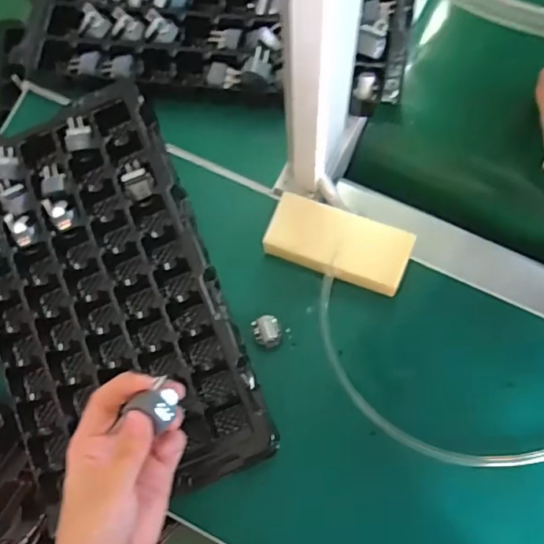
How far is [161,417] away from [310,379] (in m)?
0.199

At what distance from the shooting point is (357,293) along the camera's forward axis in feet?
1.531

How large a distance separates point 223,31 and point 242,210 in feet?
0.543

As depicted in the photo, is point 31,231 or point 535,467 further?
point 31,231

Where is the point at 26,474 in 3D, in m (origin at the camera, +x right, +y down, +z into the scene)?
(-0.206, 0.171, 0.409)

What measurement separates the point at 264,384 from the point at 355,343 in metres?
0.087

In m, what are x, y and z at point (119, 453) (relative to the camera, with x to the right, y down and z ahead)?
(-0.084, 0.101, 0.273)

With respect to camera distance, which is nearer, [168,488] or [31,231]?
[168,488]

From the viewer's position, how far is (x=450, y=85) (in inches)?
22.25

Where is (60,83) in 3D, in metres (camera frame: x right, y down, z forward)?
(-0.206, -0.173, 0.553)

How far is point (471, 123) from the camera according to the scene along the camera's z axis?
0.569 metres

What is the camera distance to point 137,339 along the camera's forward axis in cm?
46.3

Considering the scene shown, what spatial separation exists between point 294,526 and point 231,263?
0.790ft

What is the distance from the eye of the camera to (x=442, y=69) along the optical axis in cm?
56.2

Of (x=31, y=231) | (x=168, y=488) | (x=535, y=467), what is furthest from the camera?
(x=31, y=231)

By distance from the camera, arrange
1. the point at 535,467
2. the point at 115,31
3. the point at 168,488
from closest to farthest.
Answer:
1. the point at 168,488
2. the point at 535,467
3. the point at 115,31

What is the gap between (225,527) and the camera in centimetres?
41.2

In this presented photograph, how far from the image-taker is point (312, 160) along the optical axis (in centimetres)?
44.9

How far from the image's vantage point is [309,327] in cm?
46.5

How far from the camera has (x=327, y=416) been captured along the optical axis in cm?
44.1

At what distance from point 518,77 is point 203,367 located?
1.302ft

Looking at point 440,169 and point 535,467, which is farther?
point 440,169

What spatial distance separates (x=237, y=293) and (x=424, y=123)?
263 millimetres
